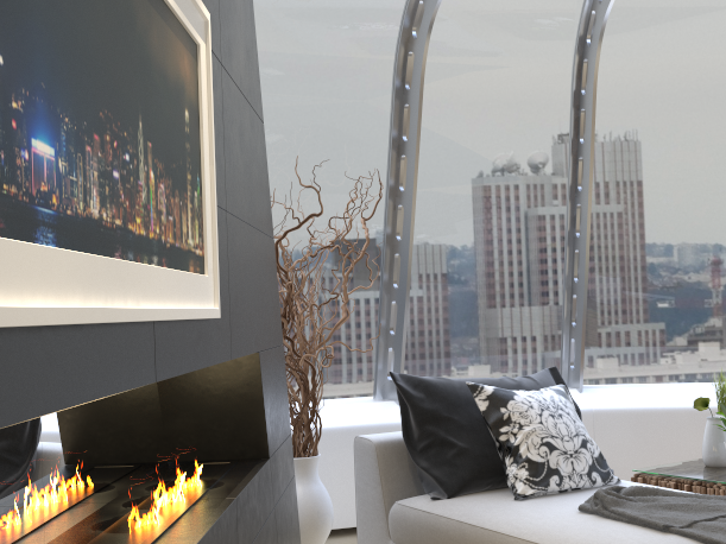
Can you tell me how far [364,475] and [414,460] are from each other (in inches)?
13.1

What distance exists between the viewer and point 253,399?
12.4 feet

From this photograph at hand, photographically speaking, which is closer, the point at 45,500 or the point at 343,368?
the point at 45,500

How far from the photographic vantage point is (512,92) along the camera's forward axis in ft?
21.0

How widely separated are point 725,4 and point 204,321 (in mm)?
4582

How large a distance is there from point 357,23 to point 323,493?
261 centimetres

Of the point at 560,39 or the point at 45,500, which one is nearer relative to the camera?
the point at 45,500

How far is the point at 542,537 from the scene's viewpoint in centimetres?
389

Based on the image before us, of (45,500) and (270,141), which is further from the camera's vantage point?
(270,141)

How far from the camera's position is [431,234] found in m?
6.48

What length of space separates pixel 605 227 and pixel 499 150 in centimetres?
88

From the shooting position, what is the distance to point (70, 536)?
8.55 feet

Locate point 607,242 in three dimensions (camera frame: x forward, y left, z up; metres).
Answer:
(6.74, -1.57, 0.19)

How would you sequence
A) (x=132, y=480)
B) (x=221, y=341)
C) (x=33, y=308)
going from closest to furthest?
(x=33, y=308) < (x=132, y=480) < (x=221, y=341)

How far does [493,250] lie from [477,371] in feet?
2.65

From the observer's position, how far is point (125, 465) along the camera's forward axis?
328 cm

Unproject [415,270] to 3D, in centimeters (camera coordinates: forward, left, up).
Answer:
(651, -32, 1)

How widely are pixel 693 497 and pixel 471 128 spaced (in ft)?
9.60

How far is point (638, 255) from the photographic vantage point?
264 inches

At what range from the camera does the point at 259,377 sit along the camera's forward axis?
3.73 metres

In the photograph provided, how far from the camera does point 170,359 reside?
2254 mm

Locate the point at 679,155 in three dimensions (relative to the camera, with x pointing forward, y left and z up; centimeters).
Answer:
(650, -196, 72)

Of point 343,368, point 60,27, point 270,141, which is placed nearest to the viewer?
point 60,27
